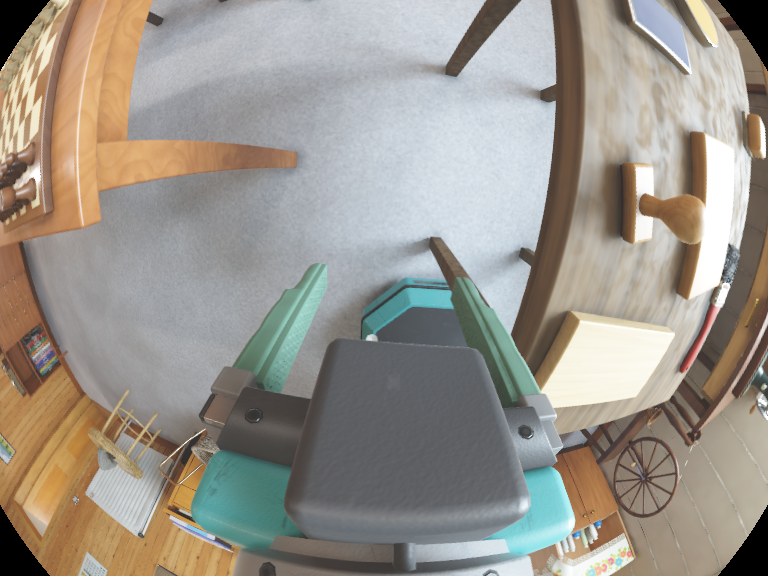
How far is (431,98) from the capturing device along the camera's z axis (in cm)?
68.6

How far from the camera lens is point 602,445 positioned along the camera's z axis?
1365 mm

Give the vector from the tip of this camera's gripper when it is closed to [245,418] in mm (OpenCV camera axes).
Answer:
(-37, 35, -117)

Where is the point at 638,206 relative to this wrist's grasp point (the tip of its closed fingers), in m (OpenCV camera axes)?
(0.182, -0.056, -0.044)

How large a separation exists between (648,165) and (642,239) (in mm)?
58

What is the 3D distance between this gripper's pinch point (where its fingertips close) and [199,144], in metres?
0.40

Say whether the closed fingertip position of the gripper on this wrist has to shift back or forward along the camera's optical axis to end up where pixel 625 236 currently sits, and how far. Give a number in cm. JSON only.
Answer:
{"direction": "back", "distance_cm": 2.6}

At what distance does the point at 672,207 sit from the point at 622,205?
5.1 cm

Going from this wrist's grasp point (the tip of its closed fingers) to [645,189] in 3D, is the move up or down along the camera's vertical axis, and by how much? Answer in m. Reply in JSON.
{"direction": "up", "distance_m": 0.069}

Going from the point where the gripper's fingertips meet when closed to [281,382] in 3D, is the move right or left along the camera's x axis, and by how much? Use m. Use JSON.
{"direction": "left", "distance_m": 0.043}

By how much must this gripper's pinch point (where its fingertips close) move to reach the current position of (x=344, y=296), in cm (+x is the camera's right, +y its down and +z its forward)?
(-15.2, 3.6, 81.8)

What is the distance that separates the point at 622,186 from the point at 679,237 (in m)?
0.06

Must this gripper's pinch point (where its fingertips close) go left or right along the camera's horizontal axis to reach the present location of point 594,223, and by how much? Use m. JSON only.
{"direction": "right", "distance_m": 0.151}

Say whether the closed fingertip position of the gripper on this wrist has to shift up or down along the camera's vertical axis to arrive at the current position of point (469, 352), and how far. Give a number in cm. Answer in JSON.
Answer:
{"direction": "down", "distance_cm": 1.6}

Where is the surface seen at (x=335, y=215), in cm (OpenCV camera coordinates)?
(-16.3, -24.3, 85.8)

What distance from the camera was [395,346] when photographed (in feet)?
0.16

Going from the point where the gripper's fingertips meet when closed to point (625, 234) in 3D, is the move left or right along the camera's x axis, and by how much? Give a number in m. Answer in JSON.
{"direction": "right", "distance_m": 0.182}

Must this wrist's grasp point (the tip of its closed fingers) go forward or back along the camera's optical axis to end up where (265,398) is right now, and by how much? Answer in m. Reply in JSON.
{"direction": "back", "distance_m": 0.110}

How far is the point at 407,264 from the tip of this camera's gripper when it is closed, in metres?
0.77

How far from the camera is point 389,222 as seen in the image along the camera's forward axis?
86.7 centimetres
